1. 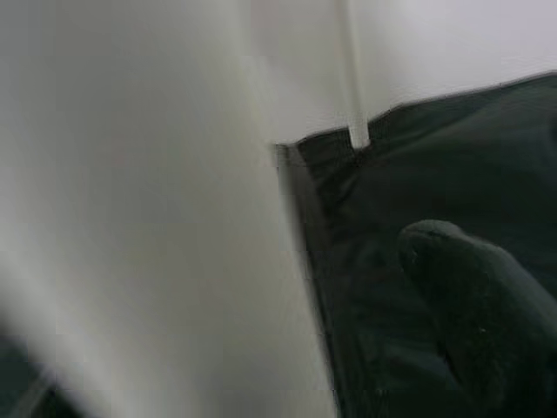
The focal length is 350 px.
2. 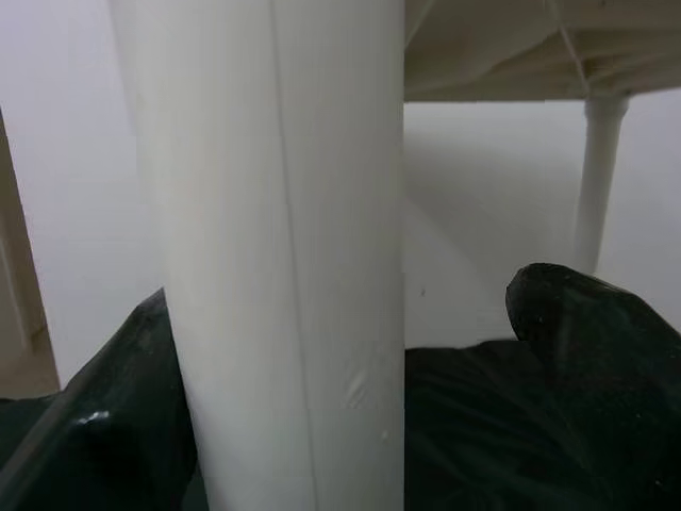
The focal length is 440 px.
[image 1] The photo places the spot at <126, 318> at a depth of 50mm.
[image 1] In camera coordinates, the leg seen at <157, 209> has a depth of 55mm.
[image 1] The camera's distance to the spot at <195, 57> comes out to 96mm.
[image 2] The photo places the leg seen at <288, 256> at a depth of 59mm.
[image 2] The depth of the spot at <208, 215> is 58mm.
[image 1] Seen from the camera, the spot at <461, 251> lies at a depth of 77mm.
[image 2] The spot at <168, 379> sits 65mm from the camera.
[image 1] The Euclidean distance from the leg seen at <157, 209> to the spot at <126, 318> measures 16mm.
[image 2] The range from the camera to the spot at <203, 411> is 68mm.
